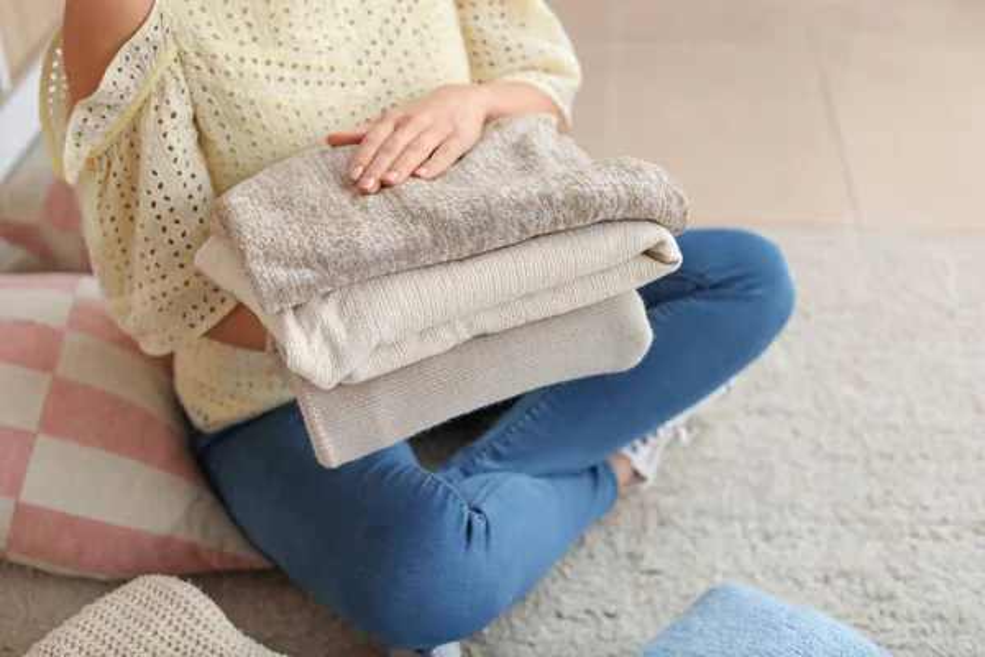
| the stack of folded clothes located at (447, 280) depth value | 1.30m |
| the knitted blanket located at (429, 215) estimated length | 0.35m |
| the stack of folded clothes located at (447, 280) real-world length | 0.34m |
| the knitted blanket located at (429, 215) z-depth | 1.30m |
